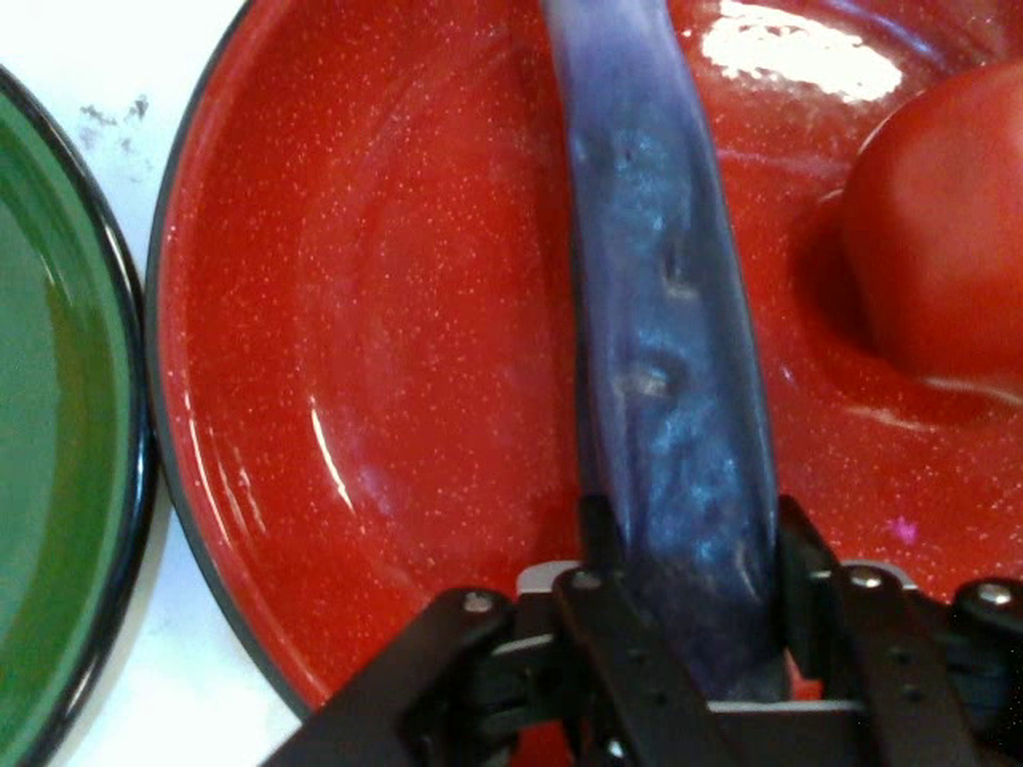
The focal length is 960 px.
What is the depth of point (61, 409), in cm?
22.3
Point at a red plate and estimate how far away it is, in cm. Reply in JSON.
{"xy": [386, 401], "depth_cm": 23.2}
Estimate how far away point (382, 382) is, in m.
0.23
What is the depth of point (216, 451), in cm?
20.6
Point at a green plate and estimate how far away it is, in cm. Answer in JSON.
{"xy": [48, 481], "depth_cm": 22.4}
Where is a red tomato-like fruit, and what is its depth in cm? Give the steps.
Pixel: (943, 240)
Edge pixels: (931, 90), (931, 376)
Size in the image = 376 - 90 = 286 px
Actual size ≈ 5.9 cm
Distance = focal length · actual size / size in the image = 960 · 5.9 / 286 = 19.8 cm
